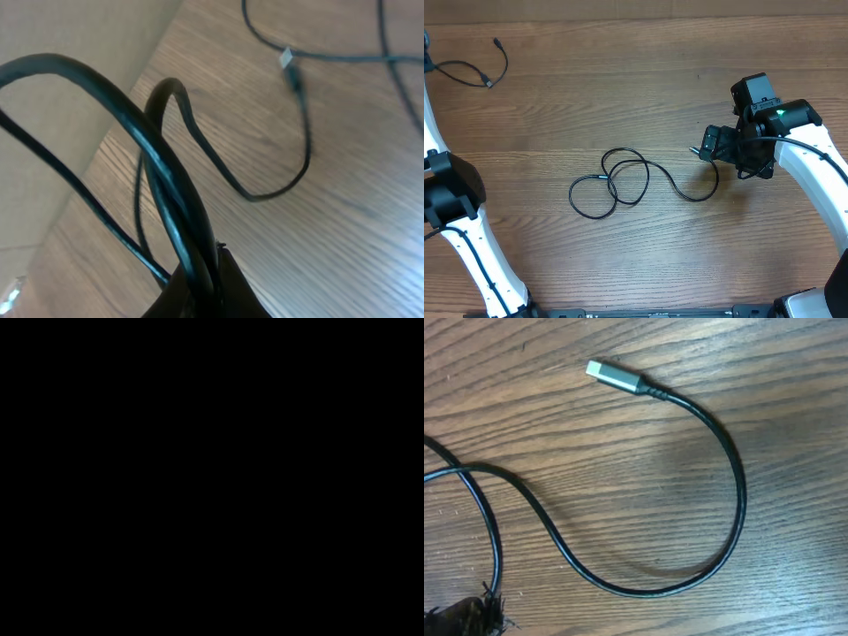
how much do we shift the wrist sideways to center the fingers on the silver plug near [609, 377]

3.7 centimetres left.

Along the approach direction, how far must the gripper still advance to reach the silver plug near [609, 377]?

Around 12.0 centimetres.

